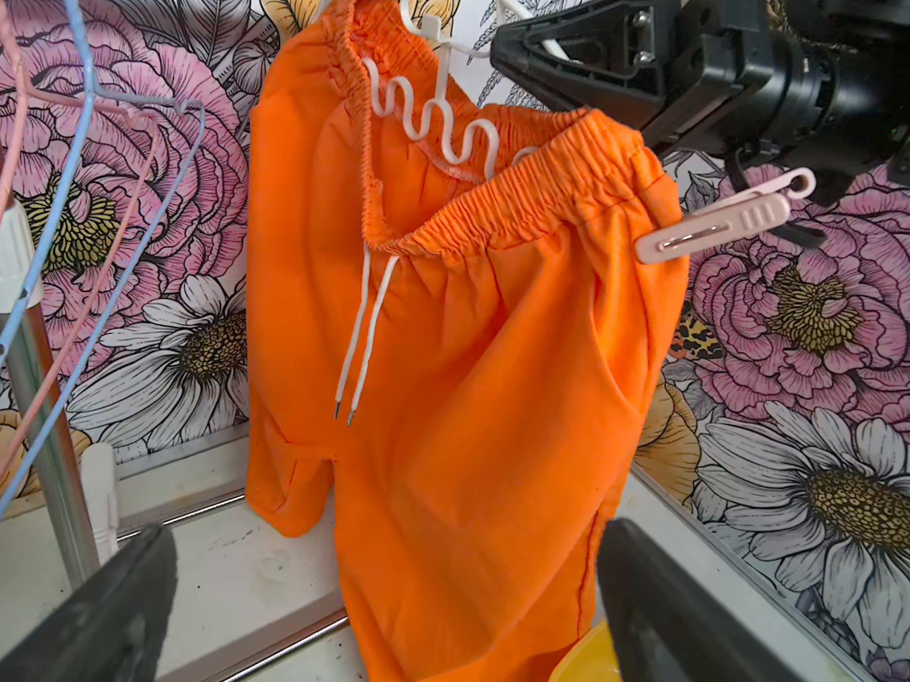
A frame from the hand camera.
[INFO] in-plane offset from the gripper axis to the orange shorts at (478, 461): right 5.0 cm, down 13.3 cm
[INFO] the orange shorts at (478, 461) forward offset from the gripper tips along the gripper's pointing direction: 14.8 cm
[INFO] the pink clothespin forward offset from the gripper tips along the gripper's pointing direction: 12.1 cm
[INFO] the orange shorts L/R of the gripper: right
